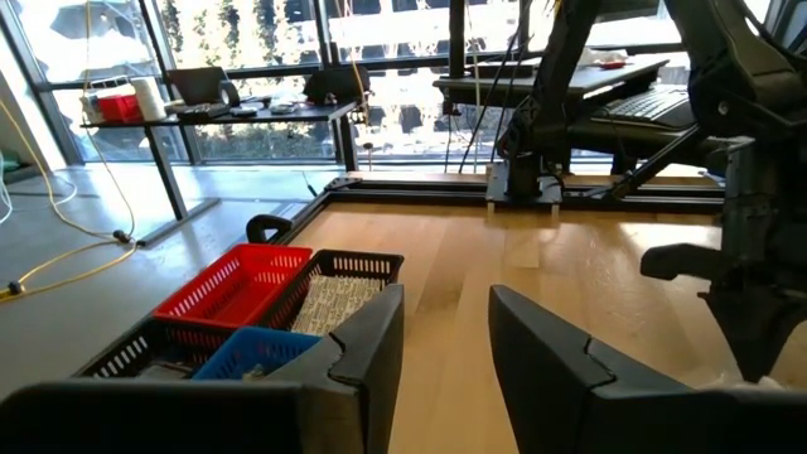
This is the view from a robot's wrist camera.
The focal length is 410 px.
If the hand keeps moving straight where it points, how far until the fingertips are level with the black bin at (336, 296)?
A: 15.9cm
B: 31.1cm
B
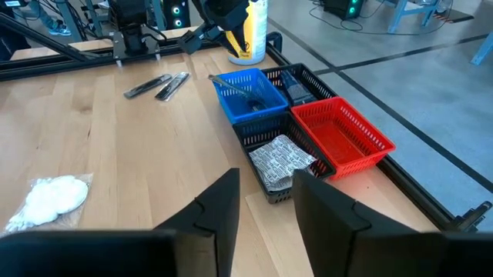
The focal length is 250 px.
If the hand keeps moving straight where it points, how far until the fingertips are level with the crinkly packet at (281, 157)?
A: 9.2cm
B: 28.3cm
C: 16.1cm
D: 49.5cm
B
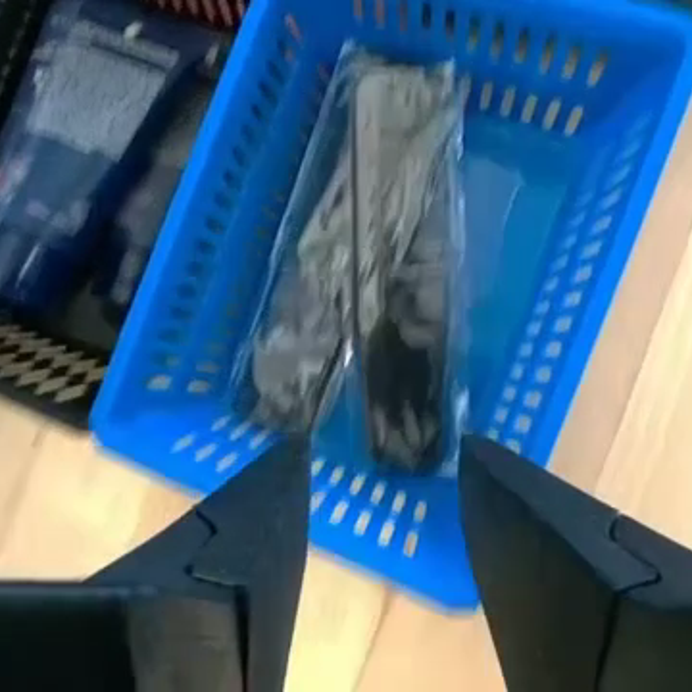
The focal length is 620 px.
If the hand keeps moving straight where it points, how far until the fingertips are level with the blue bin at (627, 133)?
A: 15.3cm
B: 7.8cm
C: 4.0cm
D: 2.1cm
B
